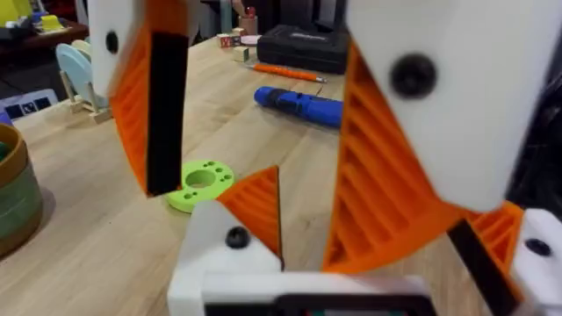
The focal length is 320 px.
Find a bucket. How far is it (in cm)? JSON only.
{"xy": [13, 193], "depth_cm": 31.1}
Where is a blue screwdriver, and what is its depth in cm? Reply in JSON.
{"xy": [299, 104], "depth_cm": 56.8}
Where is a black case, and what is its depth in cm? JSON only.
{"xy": [307, 46], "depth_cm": 76.6}
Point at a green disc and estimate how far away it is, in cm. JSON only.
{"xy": [200, 183], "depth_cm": 42.8}
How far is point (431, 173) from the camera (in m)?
0.087
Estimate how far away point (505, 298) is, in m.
0.107
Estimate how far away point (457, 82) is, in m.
0.075
